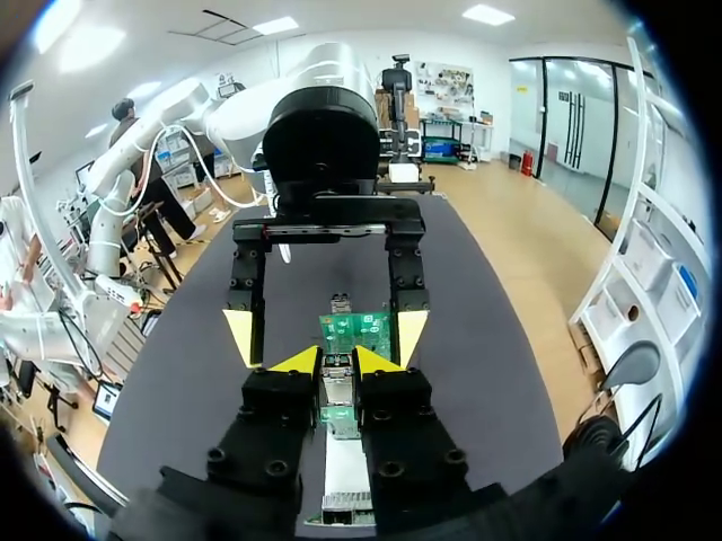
The spot at pixel x=424, y=97 sits 114.6 in from the camera.
Along the camera's viewing axis, the spot at pixel x=434, y=402 is 9.3 in out.
Looking through the camera, the spot at pixel x=433, y=340 is about 12.1 in away.
